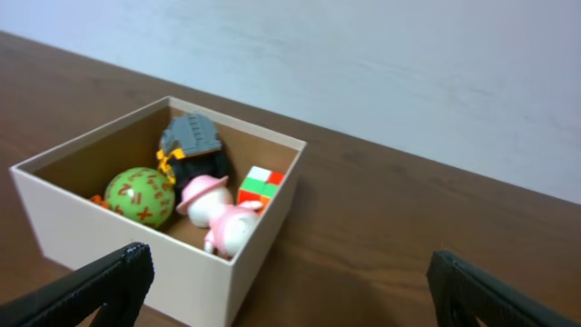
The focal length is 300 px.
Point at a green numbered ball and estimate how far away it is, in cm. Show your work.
Position in the image: (140, 196)
Edges: (114, 180), (172, 209)
Span in the image = sqrt((172 - 114)^2 + (209 - 180)^2) = 65 px
Physical span: about 5.9 cm
Distance = focal length * physical span / span in the image = 300 * 5.9 / 65 = 27.2 cm
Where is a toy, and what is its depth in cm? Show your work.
Position in the image: (191, 154)
Edges: (174, 117), (197, 175)
Span in the image = sqrt((197 - 174)^2 + (175 - 117)^2) = 62 px
Physical span: about 6.4 cm
Distance = focal length * physical span / span in the image = 300 * 6.4 / 62 = 31.0 cm
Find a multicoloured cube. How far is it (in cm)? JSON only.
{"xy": [263, 181], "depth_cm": 33.3}
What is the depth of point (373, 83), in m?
0.528
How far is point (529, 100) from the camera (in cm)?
47.8
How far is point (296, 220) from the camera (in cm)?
37.3
